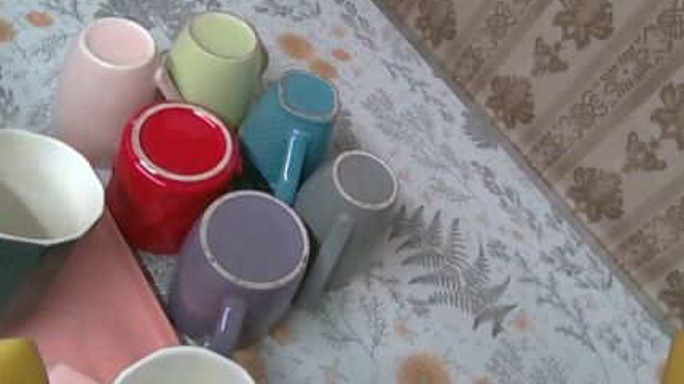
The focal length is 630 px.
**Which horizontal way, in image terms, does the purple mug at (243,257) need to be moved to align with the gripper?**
Right

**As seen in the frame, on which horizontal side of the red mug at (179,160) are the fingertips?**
Right

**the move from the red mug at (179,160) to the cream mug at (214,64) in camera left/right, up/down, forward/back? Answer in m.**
Right by 0.01m / up by 0.07m / forward by 0.05m

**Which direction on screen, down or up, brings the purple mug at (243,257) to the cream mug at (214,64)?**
Up

